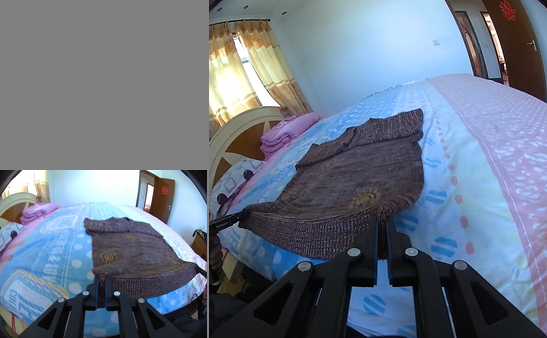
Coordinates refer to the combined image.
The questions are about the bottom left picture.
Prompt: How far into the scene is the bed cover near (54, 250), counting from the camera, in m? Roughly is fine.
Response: roughly 0.25 m

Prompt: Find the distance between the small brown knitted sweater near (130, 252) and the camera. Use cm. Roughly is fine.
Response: roughly 25 cm

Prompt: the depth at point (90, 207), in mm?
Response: roughly 767 mm

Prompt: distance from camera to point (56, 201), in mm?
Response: roughly 1624 mm

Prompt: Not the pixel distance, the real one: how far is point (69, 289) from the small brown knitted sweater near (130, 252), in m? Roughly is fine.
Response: roughly 0.22 m

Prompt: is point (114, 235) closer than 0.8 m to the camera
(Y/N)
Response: Y

